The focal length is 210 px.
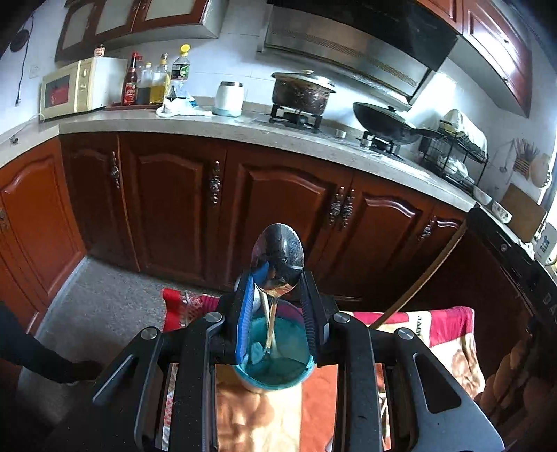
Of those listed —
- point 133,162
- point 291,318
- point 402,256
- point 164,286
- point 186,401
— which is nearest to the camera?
point 186,401

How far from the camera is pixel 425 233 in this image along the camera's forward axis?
0.767 metres

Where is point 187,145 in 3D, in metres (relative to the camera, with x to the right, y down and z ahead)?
(-0.270, -0.251, 0.587)

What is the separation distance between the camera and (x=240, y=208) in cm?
71.6

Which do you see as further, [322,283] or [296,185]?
[322,283]

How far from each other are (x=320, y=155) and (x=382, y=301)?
89.1cm

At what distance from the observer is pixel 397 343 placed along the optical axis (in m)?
0.059

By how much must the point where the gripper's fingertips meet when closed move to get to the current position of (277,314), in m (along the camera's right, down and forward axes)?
(0.003, 0.093, 0.169)

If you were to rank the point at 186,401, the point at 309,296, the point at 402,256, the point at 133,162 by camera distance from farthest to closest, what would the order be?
1. the point at 402,256
2. the point at 133,162
3. the point at 309,296
4. the point at 186,401

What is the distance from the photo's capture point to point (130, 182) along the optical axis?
0.649 meters

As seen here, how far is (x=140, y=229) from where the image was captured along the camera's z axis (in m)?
0.769

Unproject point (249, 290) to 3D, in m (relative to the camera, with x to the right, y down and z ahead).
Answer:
(-0.013, 0.031, 0.103)

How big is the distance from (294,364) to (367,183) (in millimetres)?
592

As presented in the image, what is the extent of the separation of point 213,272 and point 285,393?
2.233 feet

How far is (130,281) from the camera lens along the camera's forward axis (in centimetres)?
92.2

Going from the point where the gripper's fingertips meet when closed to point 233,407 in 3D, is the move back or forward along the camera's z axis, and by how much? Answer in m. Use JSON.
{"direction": "forward", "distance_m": 0.122}

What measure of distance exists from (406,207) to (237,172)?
0.628 m

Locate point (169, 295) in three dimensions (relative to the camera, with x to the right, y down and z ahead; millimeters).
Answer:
(-199, 128, 354)

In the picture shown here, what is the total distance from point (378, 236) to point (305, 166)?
1.358 feet

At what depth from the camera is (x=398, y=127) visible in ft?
2.211

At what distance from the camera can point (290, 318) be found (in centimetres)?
29.6

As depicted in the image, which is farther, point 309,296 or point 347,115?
point 347,115

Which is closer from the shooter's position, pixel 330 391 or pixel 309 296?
pixel 309 296

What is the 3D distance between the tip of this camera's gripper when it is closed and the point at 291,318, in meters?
0.194

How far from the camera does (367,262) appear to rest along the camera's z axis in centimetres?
86.0

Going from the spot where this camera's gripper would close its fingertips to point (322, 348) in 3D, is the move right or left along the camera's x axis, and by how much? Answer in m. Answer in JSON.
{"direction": "right", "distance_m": 0.018}

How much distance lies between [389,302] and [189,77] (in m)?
1.678
